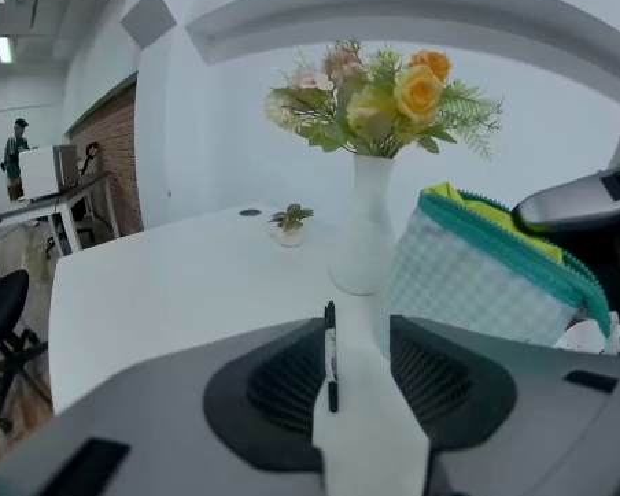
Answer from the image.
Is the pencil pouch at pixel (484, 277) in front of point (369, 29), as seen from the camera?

yes

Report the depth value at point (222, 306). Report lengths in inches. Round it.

11 in

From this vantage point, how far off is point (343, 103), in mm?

203 mm

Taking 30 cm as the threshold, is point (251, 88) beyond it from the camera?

yes

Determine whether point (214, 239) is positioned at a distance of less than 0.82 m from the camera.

yes

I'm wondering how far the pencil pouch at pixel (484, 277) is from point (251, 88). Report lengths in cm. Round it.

92 cm

